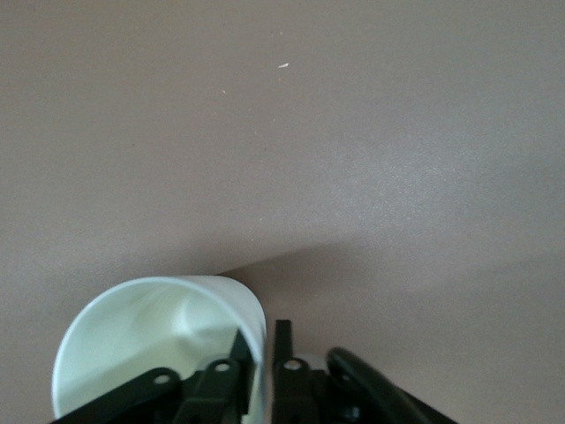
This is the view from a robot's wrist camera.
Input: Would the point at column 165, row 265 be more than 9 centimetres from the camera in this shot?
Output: Yep.
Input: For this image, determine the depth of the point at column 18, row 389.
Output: 20.8 centimetres.
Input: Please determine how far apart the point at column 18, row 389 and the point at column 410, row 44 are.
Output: 31.4 centimetres.
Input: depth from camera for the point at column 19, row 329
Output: 21.0 centimetres.
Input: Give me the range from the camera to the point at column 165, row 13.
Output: 21.0 centimetres.
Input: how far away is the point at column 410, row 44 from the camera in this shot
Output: 19.6 centimetres.
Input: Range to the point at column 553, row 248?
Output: 18.5 centimetres.
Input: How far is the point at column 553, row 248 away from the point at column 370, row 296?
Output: 10.2 centimetres.
